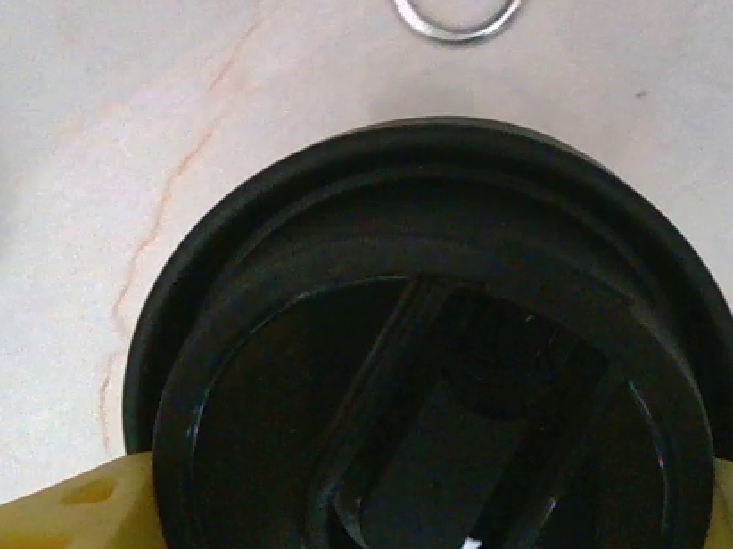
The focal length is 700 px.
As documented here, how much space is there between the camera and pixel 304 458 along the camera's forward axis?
0.089 meters

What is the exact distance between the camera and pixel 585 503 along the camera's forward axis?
0.085 meters

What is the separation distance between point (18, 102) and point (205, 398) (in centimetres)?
15.6

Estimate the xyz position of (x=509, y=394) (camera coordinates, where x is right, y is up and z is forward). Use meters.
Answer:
(0.017, -0.014, 0.083)

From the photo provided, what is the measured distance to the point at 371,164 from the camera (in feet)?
0.294

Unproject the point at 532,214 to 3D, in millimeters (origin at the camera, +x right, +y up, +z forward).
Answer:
(20, 7, 84)

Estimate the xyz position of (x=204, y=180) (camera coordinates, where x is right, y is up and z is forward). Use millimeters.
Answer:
(-47, 27, 206)

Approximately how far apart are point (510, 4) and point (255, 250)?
0.431 ft

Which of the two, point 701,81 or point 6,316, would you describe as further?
point 6,316

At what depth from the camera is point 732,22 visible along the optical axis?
0.185 meters

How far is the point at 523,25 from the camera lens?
19.0 centimetres

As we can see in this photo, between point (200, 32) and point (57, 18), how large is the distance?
40 mm

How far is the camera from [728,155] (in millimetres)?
193

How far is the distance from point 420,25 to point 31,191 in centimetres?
12.2

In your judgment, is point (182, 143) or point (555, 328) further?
point (182, 143)

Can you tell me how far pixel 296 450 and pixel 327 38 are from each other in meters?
0.138

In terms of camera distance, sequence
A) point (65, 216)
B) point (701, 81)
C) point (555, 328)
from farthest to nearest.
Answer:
1. point (65, 216)
2. point (701, 81)
3. point (555, 328)

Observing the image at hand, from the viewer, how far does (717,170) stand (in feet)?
0.637

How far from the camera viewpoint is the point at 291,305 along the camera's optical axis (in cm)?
8.3

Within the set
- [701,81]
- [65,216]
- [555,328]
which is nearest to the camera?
[555,328]

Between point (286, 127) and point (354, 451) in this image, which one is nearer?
point (354, 451)

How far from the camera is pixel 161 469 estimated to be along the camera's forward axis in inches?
3.56
